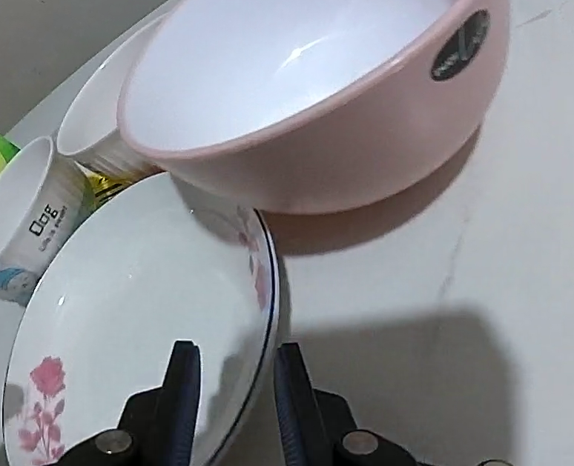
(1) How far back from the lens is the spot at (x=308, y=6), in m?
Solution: 0.206
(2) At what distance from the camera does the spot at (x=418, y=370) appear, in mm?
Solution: 137
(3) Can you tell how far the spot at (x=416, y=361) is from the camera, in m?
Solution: 0.139
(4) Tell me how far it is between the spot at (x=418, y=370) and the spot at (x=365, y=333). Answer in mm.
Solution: 25
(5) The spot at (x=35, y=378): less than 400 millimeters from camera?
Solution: yes
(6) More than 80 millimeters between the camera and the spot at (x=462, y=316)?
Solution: yes
